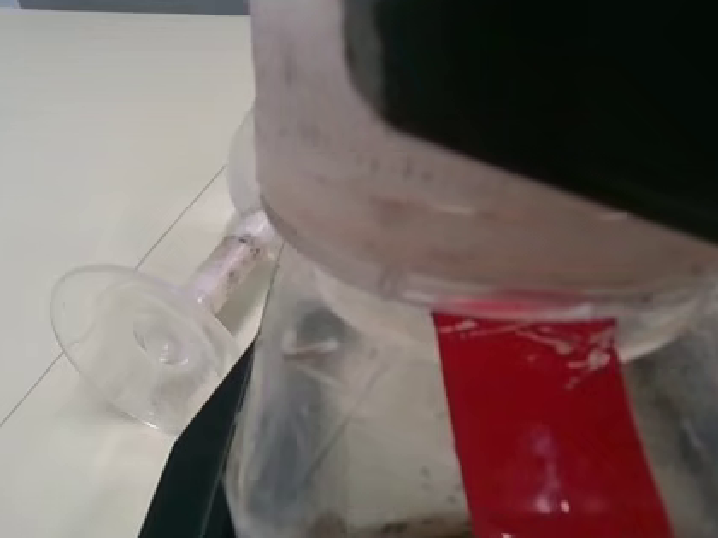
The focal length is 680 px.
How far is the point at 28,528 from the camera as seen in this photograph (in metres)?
0.215

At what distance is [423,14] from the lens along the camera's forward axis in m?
0.053

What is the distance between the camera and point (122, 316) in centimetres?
24.2

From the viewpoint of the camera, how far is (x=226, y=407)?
7.7 cm

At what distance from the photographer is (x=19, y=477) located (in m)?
0.231

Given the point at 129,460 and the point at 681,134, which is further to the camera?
the point at 129,460

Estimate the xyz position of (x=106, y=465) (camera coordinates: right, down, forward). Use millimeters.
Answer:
(-82, 64, 230)

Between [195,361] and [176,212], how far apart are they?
125 millimetres

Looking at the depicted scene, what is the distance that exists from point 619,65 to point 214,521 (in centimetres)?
5.4

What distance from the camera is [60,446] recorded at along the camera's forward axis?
23.9 centimetres

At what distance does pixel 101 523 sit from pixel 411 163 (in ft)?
0.609

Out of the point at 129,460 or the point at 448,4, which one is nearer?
the point at 448,4

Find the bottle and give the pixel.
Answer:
[544,508]

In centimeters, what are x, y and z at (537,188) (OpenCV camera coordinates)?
(1.9, -0.9, 7.2)

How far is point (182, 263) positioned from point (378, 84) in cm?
26.2

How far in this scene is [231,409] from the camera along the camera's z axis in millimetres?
77

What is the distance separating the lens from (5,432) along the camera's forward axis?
0.245 meters

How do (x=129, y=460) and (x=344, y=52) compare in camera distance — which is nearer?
(x=344, y=52)
